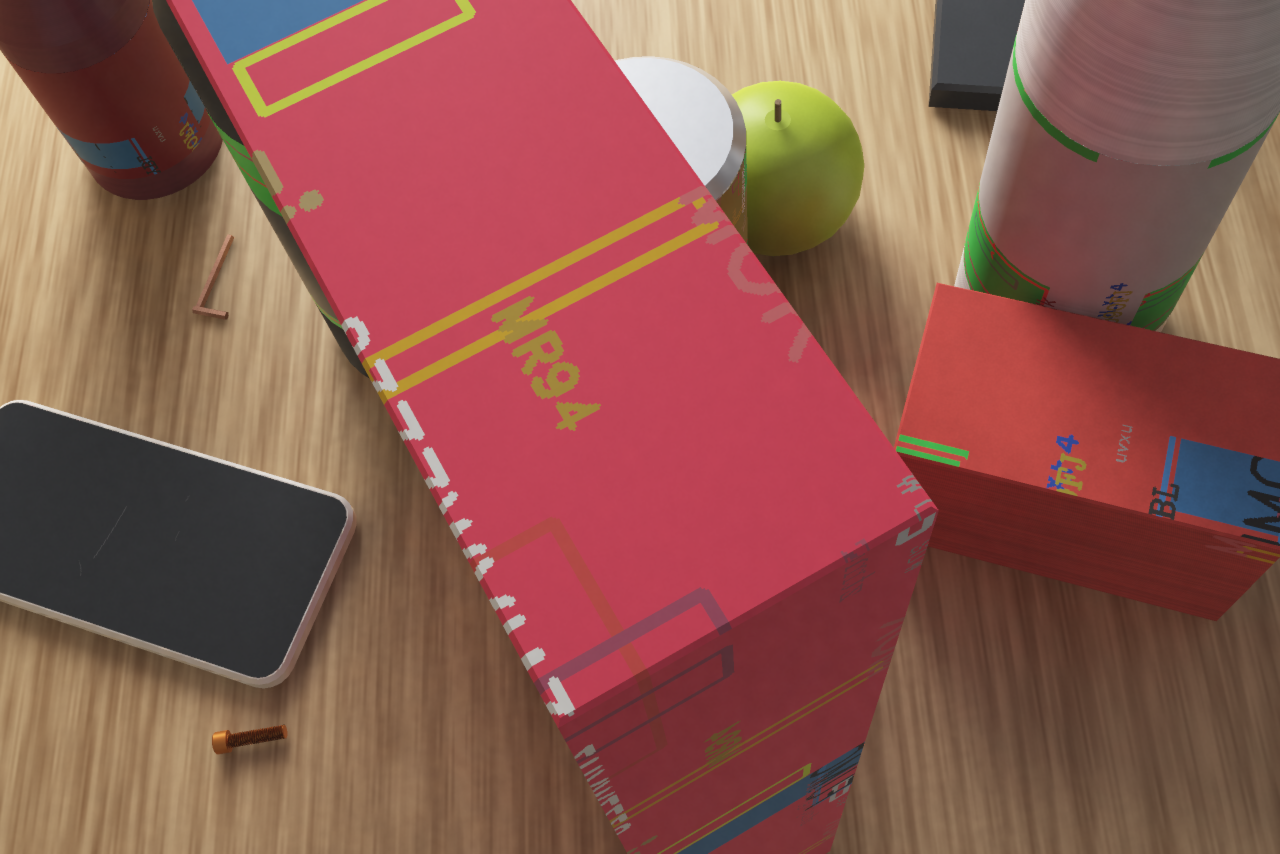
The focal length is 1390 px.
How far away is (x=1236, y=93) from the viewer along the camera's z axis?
0.35 m

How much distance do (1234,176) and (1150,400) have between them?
0.07 meters

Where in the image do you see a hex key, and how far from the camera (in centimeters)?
(211, 282), 56.4 centimeters

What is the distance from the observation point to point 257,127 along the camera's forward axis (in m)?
0.22

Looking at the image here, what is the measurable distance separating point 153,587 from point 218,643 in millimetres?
34

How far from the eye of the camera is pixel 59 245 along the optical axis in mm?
580

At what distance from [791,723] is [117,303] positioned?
41.0 cm

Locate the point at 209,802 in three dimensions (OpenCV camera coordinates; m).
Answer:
(-0.147, 0.128, 0.476)

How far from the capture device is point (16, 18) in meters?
0.50

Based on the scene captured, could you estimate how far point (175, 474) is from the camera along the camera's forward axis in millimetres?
521

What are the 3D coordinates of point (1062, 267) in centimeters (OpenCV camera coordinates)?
(13.2, -5.0, 43.5)

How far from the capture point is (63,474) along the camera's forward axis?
1.722 feet

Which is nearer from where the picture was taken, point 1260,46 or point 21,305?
point 1260,46

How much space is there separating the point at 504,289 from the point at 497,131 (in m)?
0.03

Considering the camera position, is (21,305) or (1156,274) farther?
(21,305)

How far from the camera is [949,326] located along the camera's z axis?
1.486 feet

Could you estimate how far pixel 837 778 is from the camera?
0.33m

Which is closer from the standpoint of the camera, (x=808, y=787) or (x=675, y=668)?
(x=675, y=668)
